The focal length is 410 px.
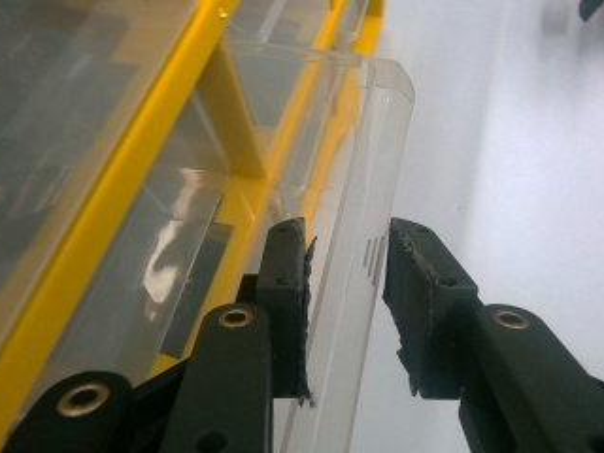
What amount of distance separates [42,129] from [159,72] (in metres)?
0.031

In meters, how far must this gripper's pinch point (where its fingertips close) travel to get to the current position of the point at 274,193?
0.098

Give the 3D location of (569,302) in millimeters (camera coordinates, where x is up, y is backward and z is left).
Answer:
(-54, -280, -187)

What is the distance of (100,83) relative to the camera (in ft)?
0.343

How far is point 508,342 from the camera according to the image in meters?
0.063

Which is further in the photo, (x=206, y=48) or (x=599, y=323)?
(x=599, y=323)

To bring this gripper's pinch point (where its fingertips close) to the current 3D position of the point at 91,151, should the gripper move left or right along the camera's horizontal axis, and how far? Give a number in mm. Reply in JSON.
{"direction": "left", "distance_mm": 61}

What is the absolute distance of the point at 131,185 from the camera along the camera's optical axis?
0.100 m

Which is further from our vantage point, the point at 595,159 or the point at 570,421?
the point at 595,159

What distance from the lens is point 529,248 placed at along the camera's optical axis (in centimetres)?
29.9

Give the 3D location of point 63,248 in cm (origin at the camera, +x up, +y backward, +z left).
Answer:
(-0.5, -8.7, 5.0)

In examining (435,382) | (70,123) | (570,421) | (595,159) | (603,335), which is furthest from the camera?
(595,159)

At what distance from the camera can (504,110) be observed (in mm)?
352

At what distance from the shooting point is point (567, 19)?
39.1 cm

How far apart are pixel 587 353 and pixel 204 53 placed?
296mm

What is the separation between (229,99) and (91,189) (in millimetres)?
71

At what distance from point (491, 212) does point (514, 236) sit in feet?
0.081

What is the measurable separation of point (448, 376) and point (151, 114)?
0.296 feet

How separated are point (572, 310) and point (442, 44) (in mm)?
266

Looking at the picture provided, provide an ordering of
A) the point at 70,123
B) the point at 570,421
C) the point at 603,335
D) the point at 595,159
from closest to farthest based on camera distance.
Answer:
the point at 570,421, the point at 70,123, the point at 603,335, the point at 595,159

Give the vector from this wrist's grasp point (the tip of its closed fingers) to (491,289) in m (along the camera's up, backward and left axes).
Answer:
(-0.038, -0.176, -0.124)

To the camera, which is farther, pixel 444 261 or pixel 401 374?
pixel 401 374

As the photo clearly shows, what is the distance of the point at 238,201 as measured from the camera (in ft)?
0.643

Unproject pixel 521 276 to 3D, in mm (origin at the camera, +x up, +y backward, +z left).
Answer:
(-36, -291, -159)

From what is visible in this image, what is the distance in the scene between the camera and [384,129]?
0.104 metres

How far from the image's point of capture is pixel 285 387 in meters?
0.077

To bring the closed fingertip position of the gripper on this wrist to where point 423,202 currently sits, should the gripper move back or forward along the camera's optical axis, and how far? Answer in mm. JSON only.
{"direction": "forward", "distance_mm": 208}
